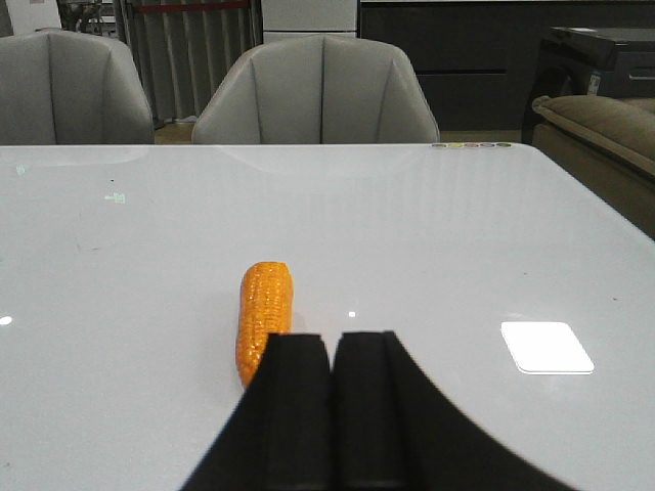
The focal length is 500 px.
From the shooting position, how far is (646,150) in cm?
117.4

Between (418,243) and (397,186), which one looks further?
(397,186)

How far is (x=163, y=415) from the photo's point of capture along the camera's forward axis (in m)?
0.335

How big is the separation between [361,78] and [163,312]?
716 mm

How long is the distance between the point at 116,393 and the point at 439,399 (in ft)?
1.058

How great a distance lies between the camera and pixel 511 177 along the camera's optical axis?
0.745 metres

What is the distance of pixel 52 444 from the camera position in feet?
1.033

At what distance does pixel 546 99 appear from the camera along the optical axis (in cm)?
167.2

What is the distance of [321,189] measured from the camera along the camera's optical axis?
2.308 ft

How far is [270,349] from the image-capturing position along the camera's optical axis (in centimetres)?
11.0

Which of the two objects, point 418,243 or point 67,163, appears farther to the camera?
point 67,163

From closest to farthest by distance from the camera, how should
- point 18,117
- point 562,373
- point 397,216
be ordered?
1. point 562,373
2. point 397,216
3. point 18,117

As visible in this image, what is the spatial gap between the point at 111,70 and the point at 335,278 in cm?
87.1

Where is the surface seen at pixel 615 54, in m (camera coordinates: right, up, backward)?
(0.967, 0.595, -1.688)

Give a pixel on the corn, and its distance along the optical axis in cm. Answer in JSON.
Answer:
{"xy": [263, 315], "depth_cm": 36.4}

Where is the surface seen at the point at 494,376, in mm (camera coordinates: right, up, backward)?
(124, -104, -367)

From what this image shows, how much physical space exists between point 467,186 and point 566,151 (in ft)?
3.127

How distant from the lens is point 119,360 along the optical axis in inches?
15.13
